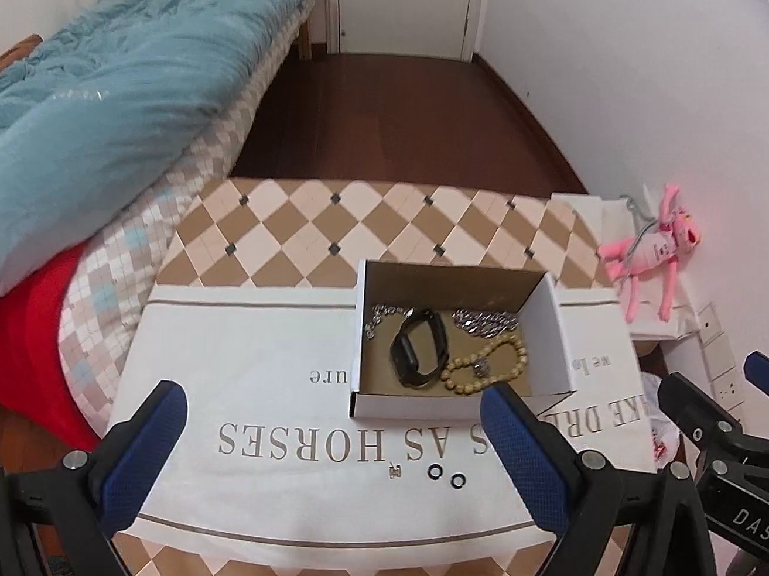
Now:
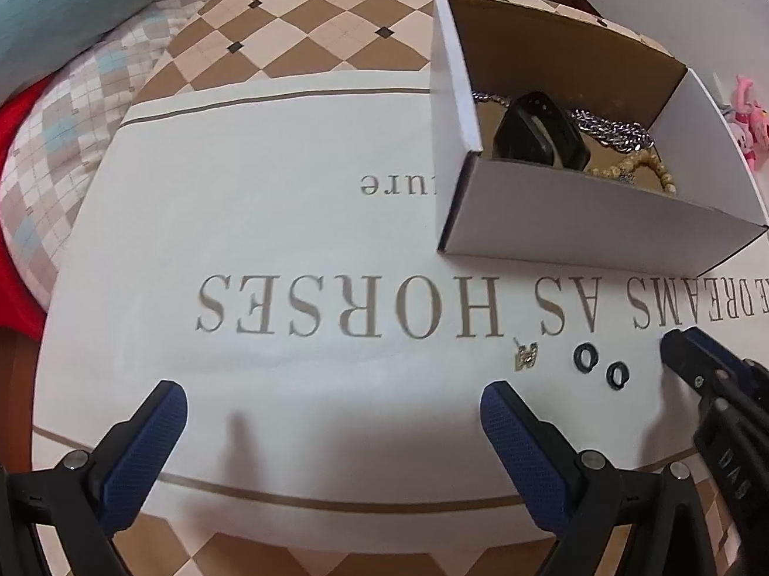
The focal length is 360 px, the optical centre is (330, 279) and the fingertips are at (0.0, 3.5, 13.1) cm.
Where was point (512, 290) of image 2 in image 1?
[391, 436]
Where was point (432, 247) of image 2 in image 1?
[347, 414]
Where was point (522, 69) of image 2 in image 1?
[416, 294]
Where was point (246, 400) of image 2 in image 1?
[245, 492]
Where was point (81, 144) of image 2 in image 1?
[121, 310]
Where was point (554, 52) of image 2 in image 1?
[438, 284]
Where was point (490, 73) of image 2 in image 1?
[395, 297]
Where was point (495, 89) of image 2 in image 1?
[399, 305]
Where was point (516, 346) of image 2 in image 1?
[389, 466]
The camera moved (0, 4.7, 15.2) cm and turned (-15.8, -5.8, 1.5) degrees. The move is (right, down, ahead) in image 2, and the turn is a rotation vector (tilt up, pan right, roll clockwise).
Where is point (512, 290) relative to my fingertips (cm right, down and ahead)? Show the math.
Match in image 1: (391, 436)
Lens distortion: too large to triangulate
Estimated depth ~ 15.2 cm
Right of the camera ~ 8.5 cm
Down from the camera ~ 0.5 cm
From the fingertips = (right, down, depth) - fingertips = (8.5, 0.5, 15.2) - (0.0, 3.5, 13.1) = (8.5, -3.0, 2.1) cm
Between the fingers? no
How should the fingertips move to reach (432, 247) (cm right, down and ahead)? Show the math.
Match in image 1: (347, 414)
Lens distortion: too large to triangulate
Estimated depth ~ 16.4 cm
Right of the camera ~ 4.8 cm
Down from the camera ~ -1.5 cm
From the fingertips = (right, down, depth) - fingertips = (4.8, -1.5, 16.4) - (0.0, 3.5, 13.1) = (4.8, -5.0, 3.3) cm
Between the fingers? no
